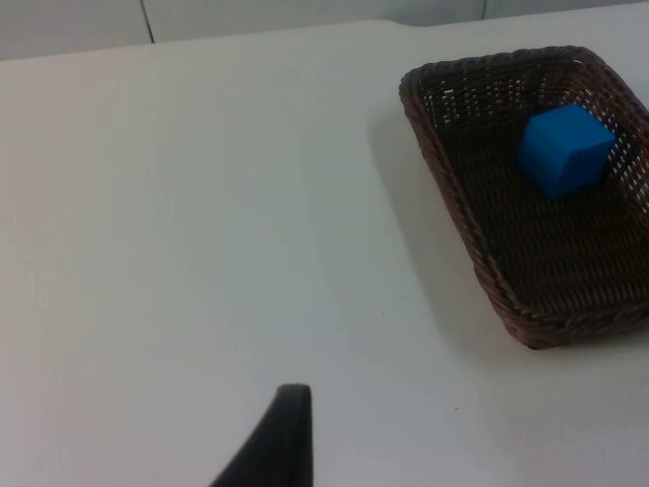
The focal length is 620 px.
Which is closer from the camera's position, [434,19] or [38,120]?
[38,120]

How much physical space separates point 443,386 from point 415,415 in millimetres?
31

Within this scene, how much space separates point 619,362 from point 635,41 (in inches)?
17.04

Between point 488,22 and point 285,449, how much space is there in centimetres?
72.6

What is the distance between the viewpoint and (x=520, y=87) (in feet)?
1.925

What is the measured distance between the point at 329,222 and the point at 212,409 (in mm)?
193

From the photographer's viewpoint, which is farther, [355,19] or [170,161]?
[355,19]

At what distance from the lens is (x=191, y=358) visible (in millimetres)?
461

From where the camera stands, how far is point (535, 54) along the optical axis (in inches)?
22.66

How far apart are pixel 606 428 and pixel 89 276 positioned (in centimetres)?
40.6

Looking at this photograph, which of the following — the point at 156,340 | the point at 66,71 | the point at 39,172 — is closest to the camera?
the point at 156,340

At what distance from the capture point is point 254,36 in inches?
29.61

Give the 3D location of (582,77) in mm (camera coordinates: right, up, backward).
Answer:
(234, 163, -578)

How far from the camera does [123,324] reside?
1.590 ft

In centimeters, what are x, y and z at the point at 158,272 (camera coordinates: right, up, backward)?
(-14.1, -1.5, -51.7)

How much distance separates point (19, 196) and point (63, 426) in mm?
255

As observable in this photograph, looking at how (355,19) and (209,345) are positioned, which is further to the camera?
(355,19)

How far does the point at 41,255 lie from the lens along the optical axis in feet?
1.757

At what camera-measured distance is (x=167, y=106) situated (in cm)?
66.8

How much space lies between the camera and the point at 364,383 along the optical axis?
442 millimetres

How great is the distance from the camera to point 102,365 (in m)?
0.462

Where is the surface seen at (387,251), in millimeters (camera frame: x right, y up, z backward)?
(50, 3, -520)

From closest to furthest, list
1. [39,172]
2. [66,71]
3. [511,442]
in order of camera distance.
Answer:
1. [511,442]
2. [39,172]
3. [66,71]
